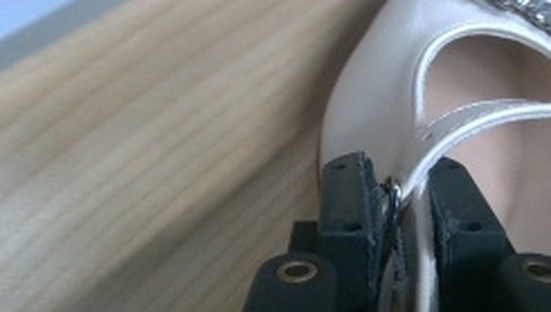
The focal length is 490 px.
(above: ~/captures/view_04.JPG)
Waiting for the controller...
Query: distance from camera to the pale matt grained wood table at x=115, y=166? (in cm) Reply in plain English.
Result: Its depth is about 14.7 cm.
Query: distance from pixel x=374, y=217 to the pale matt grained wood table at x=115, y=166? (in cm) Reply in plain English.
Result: About 8.8 cm apart.
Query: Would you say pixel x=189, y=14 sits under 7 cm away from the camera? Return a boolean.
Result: False
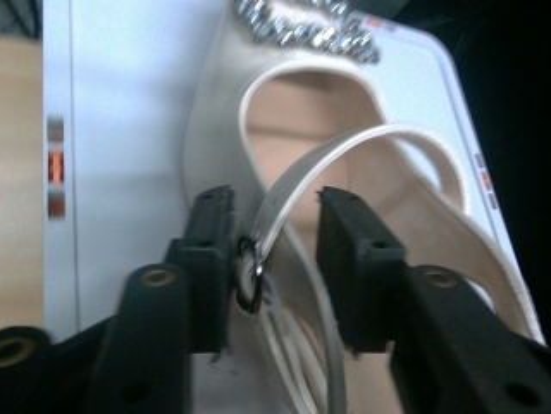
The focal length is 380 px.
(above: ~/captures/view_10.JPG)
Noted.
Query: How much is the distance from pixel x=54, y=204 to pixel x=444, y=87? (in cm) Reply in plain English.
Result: My estimate is 23.7 cm.
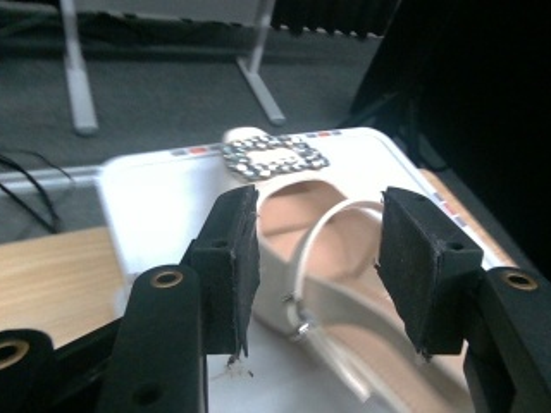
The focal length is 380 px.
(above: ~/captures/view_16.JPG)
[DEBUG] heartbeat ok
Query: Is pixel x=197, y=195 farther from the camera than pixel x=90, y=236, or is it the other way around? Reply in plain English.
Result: The farther one is pixel x=90, y=236.
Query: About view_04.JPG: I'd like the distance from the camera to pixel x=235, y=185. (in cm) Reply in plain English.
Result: Pixel x=235, y=185 sits about 15.2 cm away.
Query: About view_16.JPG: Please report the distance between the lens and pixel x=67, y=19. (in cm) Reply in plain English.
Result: Maybe 135.8 cm.
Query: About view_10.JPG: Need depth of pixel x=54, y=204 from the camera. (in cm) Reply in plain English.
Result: Somewhere near 11.9 cm.
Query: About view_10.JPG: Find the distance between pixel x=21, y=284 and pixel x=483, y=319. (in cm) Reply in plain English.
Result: I get 27.9 cm.
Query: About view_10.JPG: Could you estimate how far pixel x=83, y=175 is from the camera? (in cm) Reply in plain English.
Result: 12.8 cm.
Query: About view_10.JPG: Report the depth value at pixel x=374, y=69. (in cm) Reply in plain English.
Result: I'd estimate 22.5 cm.
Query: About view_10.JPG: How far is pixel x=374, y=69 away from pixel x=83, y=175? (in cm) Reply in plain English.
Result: approx 17.3 cm
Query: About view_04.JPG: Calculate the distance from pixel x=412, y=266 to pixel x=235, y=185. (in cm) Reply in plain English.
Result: About 8.0 cm, straight-line.
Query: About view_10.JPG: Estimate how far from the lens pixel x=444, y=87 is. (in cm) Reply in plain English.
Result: About 25.0 cm.
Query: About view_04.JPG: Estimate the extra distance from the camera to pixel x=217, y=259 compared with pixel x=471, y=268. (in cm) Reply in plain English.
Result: Around 6.8 cm, I think.
